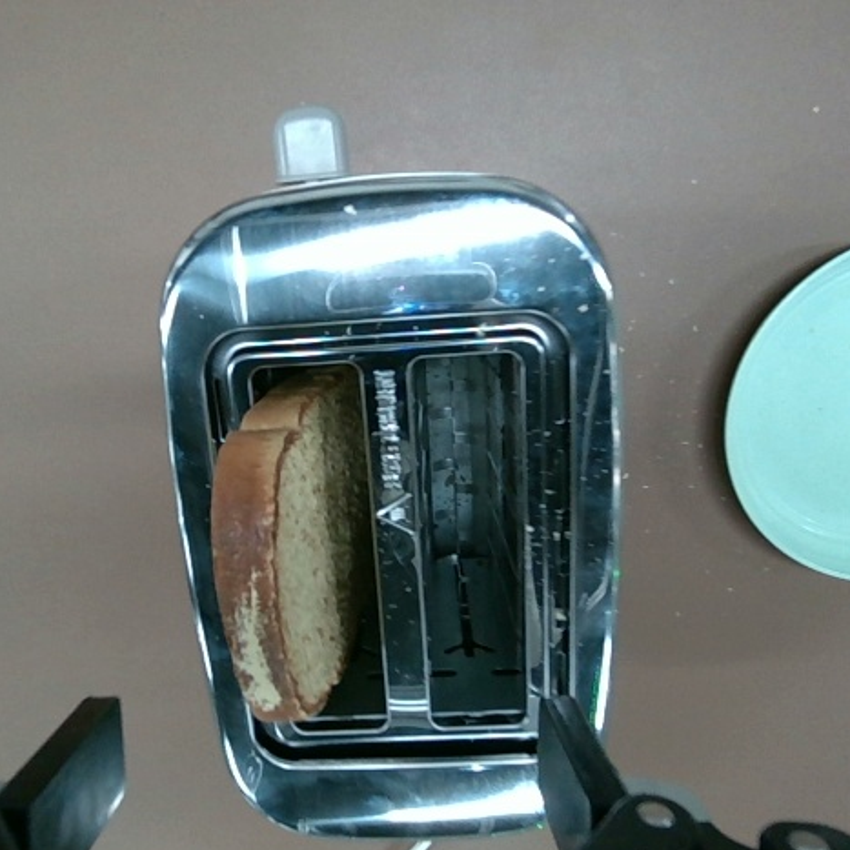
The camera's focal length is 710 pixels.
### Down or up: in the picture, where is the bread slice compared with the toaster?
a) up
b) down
b

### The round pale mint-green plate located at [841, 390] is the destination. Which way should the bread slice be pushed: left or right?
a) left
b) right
b

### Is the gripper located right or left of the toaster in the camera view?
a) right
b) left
b

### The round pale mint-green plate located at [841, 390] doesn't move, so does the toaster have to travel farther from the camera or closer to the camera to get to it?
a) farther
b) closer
a

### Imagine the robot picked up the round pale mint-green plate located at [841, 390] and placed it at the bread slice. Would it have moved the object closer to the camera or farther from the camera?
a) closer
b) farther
a

